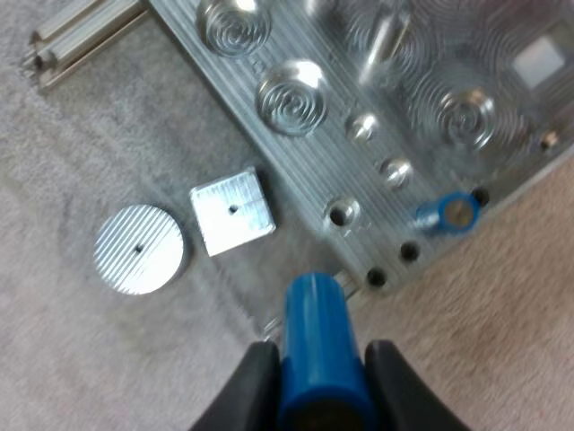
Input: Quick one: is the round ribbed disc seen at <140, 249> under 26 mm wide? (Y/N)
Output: N.
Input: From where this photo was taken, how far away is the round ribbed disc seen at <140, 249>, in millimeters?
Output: Approx. 315 mm.
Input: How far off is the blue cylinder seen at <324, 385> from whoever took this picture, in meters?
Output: Approx. 0.088 m.
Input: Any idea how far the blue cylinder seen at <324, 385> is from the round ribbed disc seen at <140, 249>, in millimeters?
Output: Approx. 246 mm.
